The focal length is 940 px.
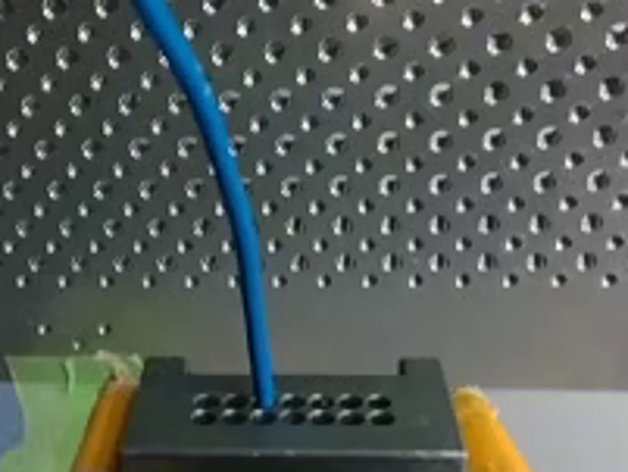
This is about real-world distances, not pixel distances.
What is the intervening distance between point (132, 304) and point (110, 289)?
13 millimetres

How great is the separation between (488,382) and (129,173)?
19.4 centimetres

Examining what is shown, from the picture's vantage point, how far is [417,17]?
1.120 feet

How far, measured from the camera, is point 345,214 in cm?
39.2

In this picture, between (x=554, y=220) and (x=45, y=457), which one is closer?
(x=554, y=220)

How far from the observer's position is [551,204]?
1.249ft

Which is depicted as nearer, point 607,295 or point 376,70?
point 376,70

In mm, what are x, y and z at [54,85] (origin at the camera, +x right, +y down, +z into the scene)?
(-102, -59, 369)

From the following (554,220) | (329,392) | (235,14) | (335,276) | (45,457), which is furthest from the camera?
(45,457)

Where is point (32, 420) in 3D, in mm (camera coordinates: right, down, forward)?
(-147, 96, 482)

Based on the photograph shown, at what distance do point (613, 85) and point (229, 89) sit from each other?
5.58 inches

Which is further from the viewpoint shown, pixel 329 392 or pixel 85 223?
pixel 85 223

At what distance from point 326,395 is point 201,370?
1.129 ft

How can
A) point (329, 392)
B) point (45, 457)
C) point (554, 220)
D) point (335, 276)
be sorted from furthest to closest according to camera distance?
point (45, 457) → point (335, 276) → point (554, 220) → point (329, 392)

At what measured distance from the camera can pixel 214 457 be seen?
4.30 inches

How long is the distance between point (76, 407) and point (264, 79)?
218 mm

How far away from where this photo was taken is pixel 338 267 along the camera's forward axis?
41.1 cm

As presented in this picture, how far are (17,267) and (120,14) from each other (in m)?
0.14

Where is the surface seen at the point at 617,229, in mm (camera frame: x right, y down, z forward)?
(122, -2, 386)

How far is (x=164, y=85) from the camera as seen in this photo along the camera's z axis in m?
0.36

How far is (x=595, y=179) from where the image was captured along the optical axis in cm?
37.5

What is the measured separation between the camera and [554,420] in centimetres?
48.0

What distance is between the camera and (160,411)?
11.7cm
